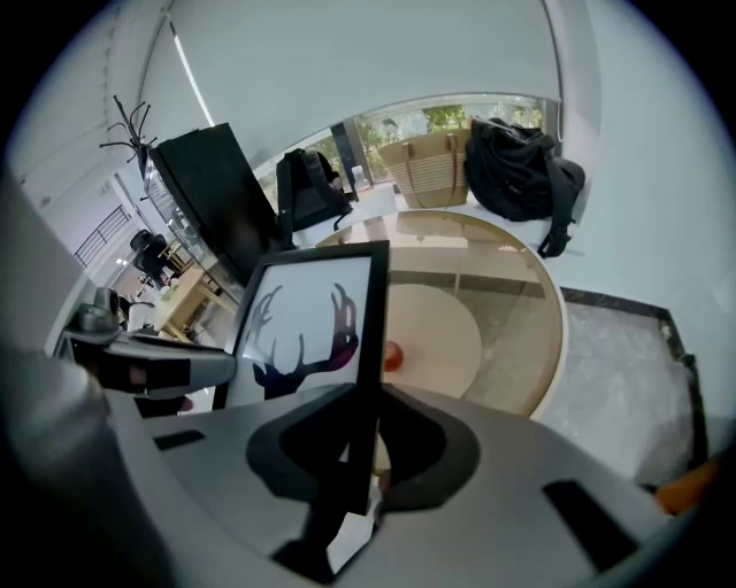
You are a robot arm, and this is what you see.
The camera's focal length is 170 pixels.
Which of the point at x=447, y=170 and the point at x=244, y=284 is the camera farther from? Probably the point at x=244, y=284.
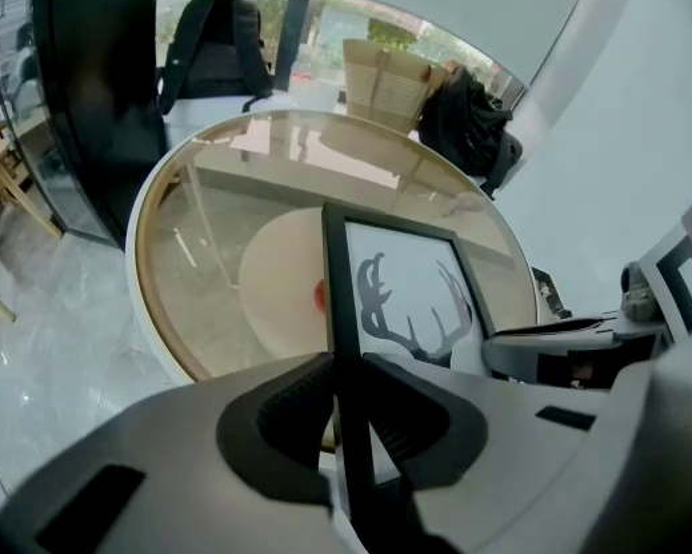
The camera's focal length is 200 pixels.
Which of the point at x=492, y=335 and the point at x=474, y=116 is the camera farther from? Probably the point at x=474, y=116.
